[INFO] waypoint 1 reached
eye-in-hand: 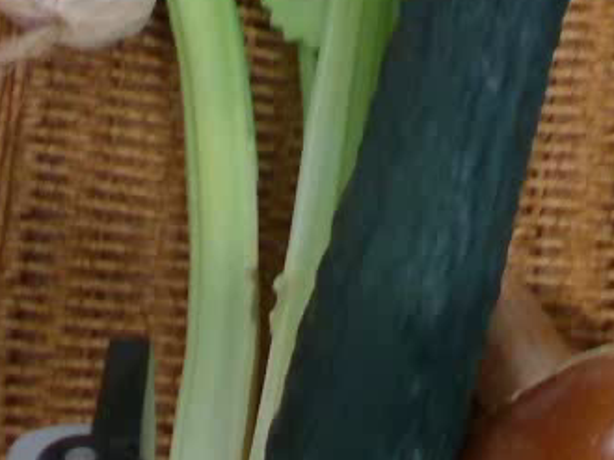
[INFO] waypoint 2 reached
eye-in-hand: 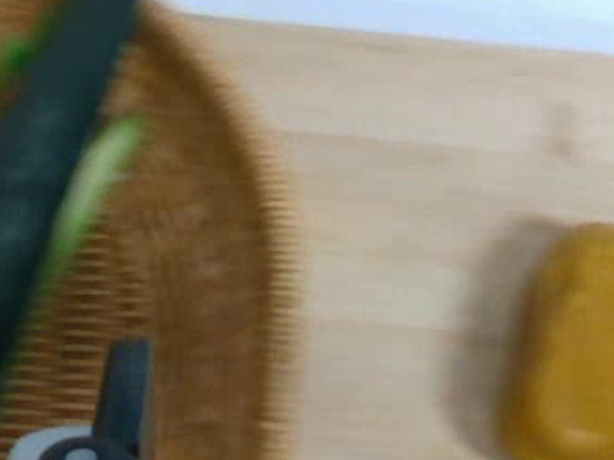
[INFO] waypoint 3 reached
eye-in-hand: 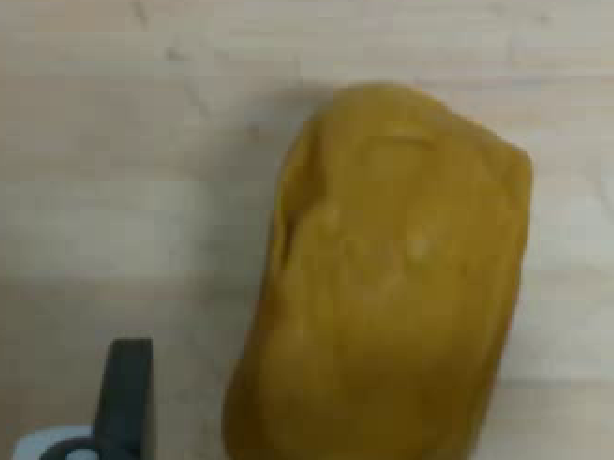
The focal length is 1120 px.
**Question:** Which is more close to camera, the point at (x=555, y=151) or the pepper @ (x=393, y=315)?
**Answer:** Looks like the pepper @ (x=393, y=315).

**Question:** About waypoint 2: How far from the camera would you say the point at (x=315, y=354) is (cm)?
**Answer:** 41.7cm.

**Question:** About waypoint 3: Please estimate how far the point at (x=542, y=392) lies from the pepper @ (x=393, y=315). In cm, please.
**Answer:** That's roughly 6.6cm.

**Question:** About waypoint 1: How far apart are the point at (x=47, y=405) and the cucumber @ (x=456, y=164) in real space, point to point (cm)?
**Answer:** Roughly 13.6cm in a straight line.

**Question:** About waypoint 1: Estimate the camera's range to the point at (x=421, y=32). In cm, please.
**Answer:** Close to 23.5cm.

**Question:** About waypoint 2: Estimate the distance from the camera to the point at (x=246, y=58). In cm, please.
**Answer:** Its depth is about 44.3cm.

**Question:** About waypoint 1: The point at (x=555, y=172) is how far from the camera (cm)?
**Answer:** It's about 31.6cm away.

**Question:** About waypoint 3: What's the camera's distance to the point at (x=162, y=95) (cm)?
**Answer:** Depth: 27.1cm.

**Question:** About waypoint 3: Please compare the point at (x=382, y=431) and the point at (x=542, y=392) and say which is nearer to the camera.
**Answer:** I'd say the point at (x=382, y=431).

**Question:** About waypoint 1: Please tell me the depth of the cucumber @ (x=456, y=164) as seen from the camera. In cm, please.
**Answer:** The depth is 22.8cm.

